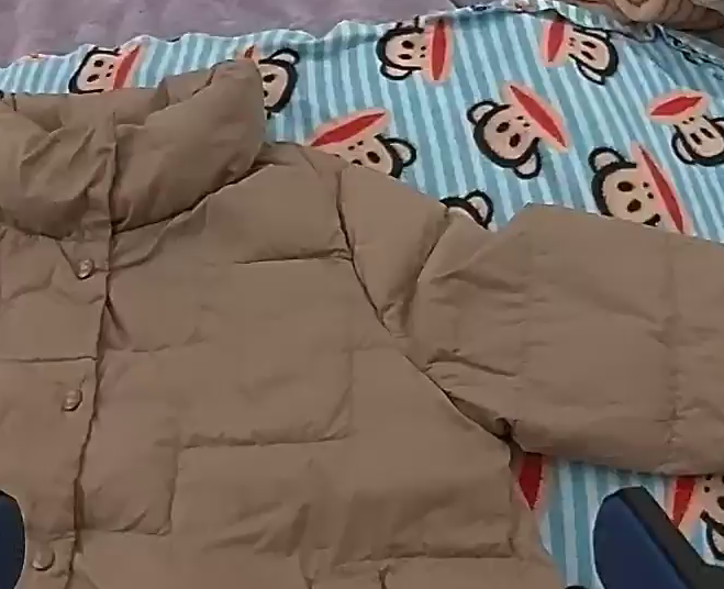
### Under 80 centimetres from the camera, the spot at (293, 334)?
Yes.

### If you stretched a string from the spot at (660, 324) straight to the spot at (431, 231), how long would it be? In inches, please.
6.4 inches.

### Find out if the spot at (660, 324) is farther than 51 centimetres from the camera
No.

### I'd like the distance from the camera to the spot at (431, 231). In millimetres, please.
447 millimetres.

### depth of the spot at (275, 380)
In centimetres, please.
38.8 centimetres.

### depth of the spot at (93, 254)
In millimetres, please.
445 millimetres.

